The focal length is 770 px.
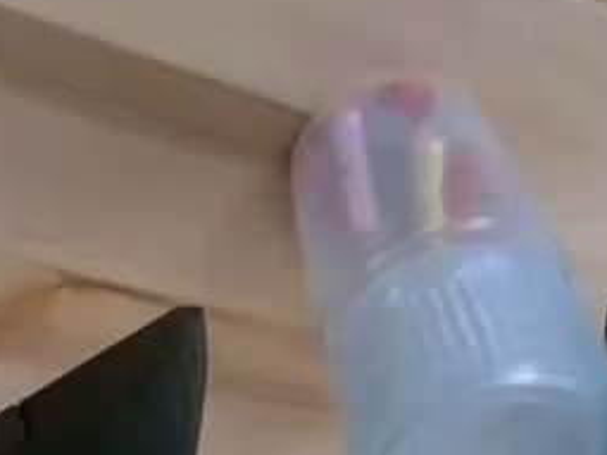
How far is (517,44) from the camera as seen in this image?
0.119 m

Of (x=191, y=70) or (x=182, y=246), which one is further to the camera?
(x=182, y=246)

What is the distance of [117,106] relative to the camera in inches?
4.66

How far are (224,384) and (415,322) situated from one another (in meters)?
0.080

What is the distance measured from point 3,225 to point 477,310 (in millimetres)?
82

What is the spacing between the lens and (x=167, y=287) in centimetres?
14.2

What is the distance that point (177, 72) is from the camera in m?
0.116

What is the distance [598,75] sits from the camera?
0.123 m

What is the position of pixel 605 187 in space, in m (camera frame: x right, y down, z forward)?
(0.056, -0.007, 0.138)

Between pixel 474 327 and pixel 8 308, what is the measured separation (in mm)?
91

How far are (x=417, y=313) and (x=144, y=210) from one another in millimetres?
60

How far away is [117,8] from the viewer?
109 mm

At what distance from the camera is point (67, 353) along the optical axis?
0.491 ft

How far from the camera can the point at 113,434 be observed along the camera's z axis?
74 mm

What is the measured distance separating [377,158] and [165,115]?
0.035 metres

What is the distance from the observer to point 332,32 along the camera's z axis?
0.375 ft

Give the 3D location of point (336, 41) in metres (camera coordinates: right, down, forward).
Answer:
(0.005, -0.028, 0.115)

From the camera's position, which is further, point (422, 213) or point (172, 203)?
point (172, 203)

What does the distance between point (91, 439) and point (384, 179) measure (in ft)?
0.172

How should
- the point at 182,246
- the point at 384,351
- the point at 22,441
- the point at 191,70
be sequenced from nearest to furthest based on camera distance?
the point at 22,441
the point at 384,351
the point at 191,70
the point at 182,246

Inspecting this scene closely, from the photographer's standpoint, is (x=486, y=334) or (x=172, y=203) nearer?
(x=486, y=334)

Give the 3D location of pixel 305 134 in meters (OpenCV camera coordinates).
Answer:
(0.001, -0.015, 0.123)

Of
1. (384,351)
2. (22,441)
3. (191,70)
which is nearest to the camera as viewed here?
(22,441)
